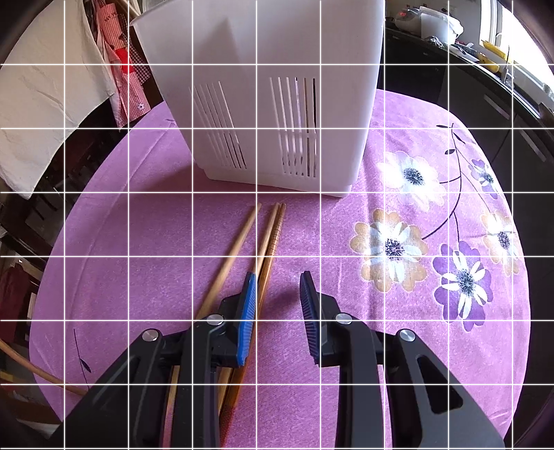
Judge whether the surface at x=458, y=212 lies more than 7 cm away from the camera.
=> yep
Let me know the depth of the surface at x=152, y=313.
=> ~13.1 cm
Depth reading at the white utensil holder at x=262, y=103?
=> ~10.6 cm
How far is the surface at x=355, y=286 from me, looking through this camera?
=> ~12.7 cm
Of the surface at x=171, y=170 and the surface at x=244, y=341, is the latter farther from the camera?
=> nope
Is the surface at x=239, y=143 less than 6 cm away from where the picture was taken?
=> nope
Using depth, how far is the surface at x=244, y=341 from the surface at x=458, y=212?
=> ~20.1 cm
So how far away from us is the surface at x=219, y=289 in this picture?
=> ~13.5 cm
